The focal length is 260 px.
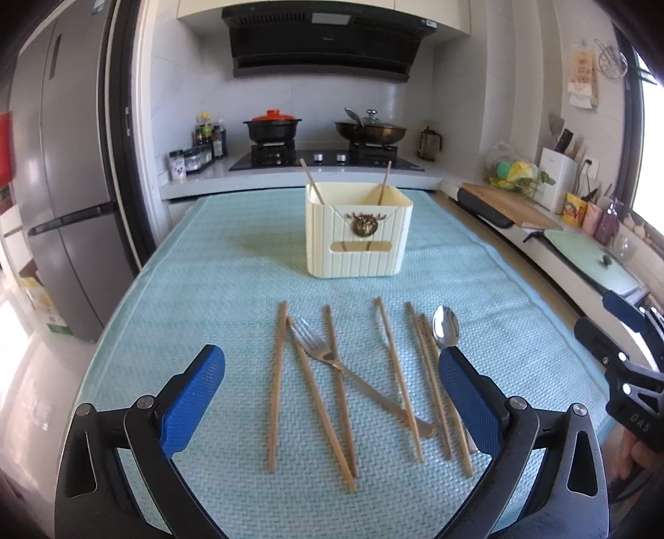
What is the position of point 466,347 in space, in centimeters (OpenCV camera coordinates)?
(18.2, 9.7, 29.8)

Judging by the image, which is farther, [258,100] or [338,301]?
[258,100]

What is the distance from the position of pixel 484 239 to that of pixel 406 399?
1.693 feet

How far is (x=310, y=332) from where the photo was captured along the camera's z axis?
12.44 inches

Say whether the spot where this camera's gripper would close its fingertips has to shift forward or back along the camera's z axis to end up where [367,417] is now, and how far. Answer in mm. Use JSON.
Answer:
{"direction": "forward", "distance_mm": 95}

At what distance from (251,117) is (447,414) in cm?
140.7

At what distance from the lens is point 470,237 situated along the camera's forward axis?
1.880ft

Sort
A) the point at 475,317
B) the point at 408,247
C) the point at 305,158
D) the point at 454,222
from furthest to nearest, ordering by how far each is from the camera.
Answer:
the point at 305,158, the point at 454,222, the point at 408,247, the point at 475,317

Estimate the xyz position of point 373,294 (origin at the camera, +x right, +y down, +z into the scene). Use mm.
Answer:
(65, 30, 376)

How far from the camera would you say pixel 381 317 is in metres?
0.344

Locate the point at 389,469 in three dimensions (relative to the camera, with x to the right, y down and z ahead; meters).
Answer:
(0.053, 0.175, 0.176)

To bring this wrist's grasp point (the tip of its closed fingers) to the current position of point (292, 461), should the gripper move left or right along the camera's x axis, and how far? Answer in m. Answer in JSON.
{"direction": "left", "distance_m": 0.033}

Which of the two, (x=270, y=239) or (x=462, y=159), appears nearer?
(x=270, y=239)

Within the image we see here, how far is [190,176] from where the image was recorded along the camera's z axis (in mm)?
809

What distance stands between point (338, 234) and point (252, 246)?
0.208 m

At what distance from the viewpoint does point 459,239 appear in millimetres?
559

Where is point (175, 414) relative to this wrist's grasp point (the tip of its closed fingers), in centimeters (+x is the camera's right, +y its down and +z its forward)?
(-4.9, 1.0, -6.8)

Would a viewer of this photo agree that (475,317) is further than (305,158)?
No

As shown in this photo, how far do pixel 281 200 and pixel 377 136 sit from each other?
20.27 inches

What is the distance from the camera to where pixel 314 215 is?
355 millimetres

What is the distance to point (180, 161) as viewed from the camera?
0.736 m

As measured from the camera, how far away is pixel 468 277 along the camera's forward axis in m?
0.434

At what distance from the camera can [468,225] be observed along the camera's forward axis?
2.111ft

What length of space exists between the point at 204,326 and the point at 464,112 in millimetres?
1278

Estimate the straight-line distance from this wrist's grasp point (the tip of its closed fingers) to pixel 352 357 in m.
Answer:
0.172

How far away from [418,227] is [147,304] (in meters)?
0.603

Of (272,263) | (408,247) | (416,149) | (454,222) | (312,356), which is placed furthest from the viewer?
(416,149)
